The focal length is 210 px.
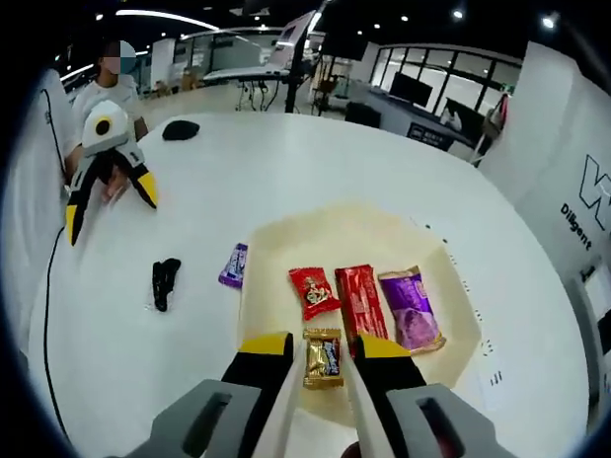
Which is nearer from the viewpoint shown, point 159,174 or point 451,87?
point 159,174

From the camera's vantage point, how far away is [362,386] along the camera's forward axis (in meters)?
0.056

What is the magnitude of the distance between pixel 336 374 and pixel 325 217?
0.472 feet

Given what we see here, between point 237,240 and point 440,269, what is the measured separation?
0.214 meters

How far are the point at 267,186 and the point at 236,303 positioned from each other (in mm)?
168

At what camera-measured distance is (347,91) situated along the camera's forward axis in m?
3.412

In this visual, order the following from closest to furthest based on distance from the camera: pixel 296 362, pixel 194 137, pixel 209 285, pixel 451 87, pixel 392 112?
pixel 296 362 < pixel 209 285 < pixel 194 137 < pixel 392 112 < pixel 451 87

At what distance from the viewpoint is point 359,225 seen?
0.223 meters

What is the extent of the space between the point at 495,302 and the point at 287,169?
14.55 inches

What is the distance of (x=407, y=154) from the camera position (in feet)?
1.601

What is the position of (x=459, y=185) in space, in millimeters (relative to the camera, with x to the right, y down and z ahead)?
(407, -125, 440)

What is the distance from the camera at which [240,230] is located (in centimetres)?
21.3

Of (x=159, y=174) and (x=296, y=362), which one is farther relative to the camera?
(x=159, y=174)

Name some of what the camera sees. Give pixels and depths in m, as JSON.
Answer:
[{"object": "small purple packet", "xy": [233, 265], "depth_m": 0.173}, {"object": "black packet", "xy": [165, 281], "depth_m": 0.146}, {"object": "round white table", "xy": [288, 182], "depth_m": 0.290}, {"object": "shallow cream tray", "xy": [426, 236], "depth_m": 0.206}, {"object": "small gold-wrapped candy", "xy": [323, 356], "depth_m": 0.108}]

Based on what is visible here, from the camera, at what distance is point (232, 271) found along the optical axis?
6.68 inches

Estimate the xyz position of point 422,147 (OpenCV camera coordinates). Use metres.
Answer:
(0.396, -0.288, 0.598)

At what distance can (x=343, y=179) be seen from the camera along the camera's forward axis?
0.322 metres

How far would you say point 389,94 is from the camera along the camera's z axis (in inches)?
84.86
